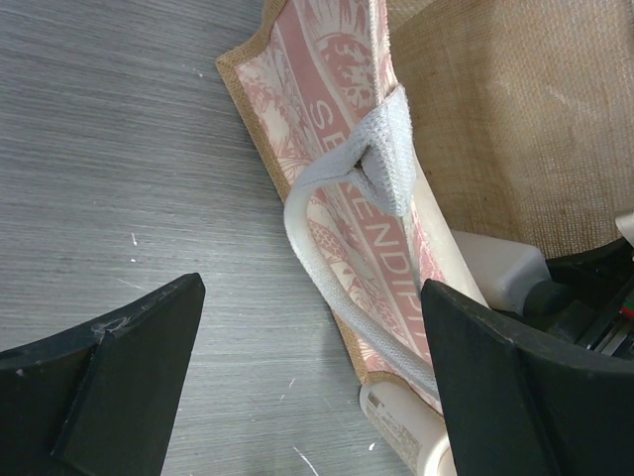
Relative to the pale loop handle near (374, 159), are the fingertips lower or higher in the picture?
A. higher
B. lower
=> B. lower
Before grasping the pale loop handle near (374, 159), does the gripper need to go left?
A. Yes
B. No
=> B. No
